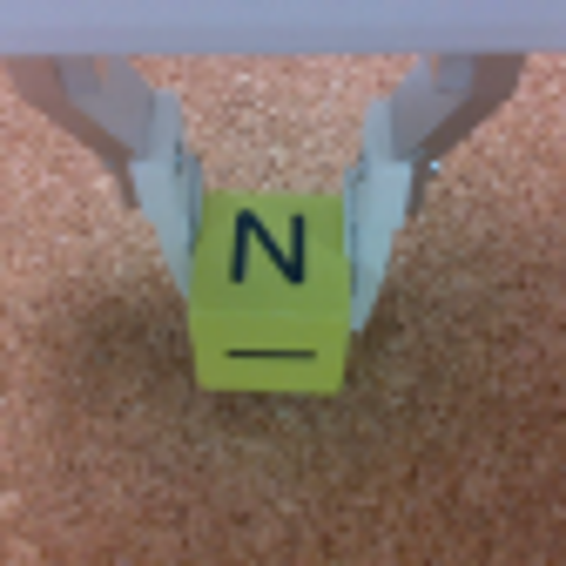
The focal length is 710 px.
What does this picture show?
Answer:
A gripper's two pale jaws are on either side of a yellow-green block marked with a dark letter N, above a speckled brown surface.
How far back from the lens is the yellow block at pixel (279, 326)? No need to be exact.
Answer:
0.16 m
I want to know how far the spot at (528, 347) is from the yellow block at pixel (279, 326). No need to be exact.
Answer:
0.06 m
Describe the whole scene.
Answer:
A pale gripper reaches in from the top of the view, with one jaw on each side of a yellow-green block. The block has a dark N on its top face and a dark horizontal line on its front face. Behind and around it is a speckled brown surface that looks like cork, with nothing else on it.
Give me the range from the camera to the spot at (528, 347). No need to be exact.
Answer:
0.18 m
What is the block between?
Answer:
The block is between the two jaws of the gripper.
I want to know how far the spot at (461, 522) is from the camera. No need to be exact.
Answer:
0.15 m
